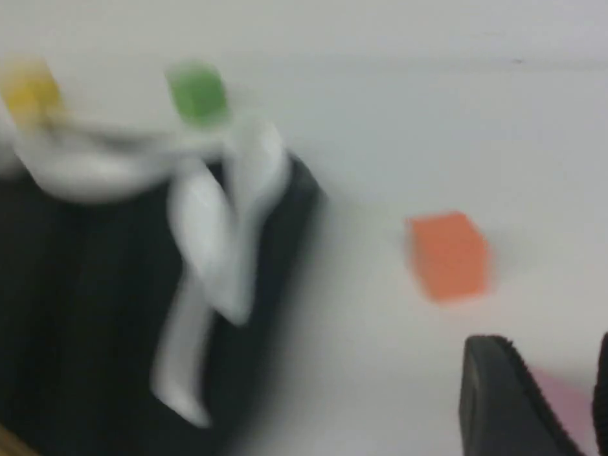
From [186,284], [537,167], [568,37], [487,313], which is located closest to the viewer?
[487,313]

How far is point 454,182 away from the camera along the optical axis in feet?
1.353

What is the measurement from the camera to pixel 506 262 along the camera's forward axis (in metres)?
0.341

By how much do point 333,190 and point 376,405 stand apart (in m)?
0.186

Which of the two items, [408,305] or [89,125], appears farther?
[89,125]

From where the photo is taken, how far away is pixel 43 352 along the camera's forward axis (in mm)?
338

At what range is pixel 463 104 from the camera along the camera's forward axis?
0.505m

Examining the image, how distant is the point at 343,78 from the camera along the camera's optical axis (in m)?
0.583

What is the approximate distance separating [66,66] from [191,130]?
0.761 ft

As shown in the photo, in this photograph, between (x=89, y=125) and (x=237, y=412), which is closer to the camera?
(x=237, y=412)

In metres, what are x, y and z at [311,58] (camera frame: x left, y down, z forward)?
(-0.007, -0.172, 0.602)

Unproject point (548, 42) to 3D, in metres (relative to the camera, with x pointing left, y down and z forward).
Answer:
(-0.225, -0.170, 0.541)

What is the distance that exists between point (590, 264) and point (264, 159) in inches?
8.50

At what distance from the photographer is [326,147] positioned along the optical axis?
478mm

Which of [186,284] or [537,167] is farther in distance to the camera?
[537,167]

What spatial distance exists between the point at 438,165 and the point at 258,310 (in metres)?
0.200

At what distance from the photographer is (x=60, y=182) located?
0.413 metres

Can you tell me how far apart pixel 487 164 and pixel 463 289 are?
0.145 m

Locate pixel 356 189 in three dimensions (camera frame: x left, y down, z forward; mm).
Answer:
(-38, -28, 424)

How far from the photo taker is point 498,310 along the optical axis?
31.2 cm

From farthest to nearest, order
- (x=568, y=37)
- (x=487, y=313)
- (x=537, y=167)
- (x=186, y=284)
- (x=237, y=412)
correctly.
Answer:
(x=568, y=37) → (x=537, y=167) → (x=186, y=284) → (x=487, y=313) → (x=237, y=412)

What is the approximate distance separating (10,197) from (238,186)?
0.205 m

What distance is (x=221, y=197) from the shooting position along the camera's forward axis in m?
0.368
